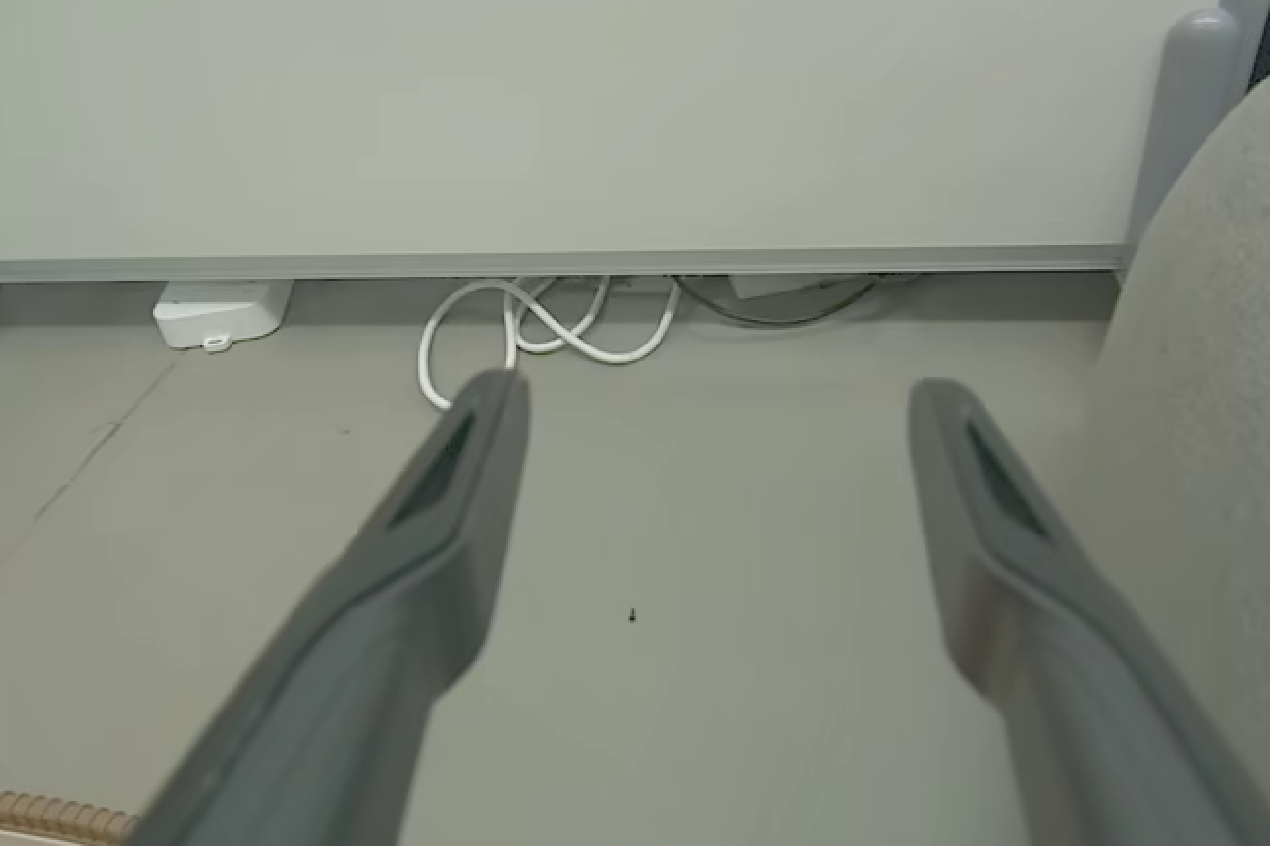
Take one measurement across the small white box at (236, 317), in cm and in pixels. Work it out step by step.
True size: about 10.1 cm
Edge pixels: (154, 317), (283, 317)
Size in the image = 283 - 154 = 129 px
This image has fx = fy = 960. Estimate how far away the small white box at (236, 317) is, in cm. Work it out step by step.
Distance from the camera = focal length * true size / size in the image = 960 * 10.1 / 129 = 75.2 cm
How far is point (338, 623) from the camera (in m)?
0.074
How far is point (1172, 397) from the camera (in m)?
0.301
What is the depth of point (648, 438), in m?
0.660
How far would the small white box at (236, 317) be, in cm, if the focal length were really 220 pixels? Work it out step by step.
Distance from the camera = focal length * true size / size in the image = 220 * 10.1 / 129 = 17.2 cm
